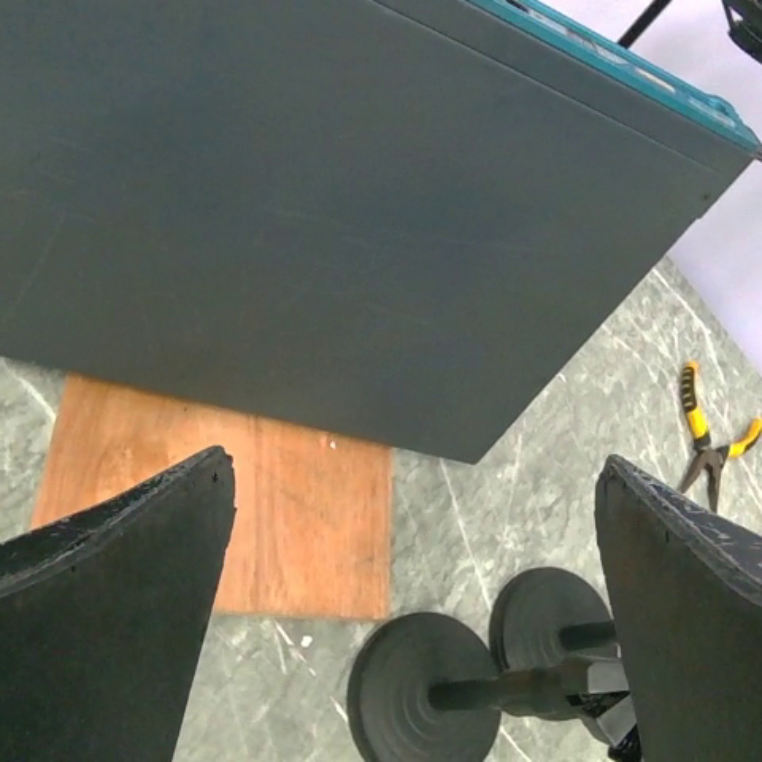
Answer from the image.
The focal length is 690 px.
Estimate how much forward motion is left before the fingertips draw level with the wooden board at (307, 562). [centimetres] Leave out the unit.
Answer: 11.0
How far do I shift left or right to line up with the wooden board, in centimetres?
Answer: 8.3 to the left
